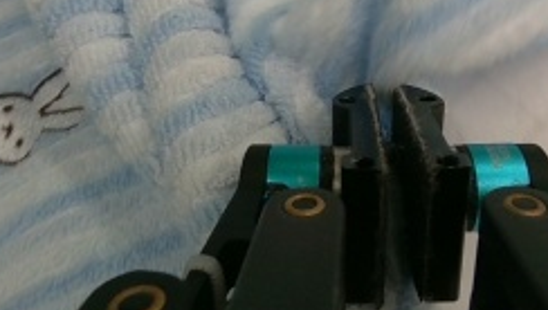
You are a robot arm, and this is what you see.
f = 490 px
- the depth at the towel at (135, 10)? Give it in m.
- 0.118 m
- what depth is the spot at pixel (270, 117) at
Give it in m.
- 0.104 m
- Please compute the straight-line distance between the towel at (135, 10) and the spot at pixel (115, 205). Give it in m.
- 0.046 m
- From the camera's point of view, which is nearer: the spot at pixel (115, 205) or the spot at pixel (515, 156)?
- The spot at pixel (515, 156)
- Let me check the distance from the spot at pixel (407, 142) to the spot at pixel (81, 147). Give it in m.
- 0.070 m
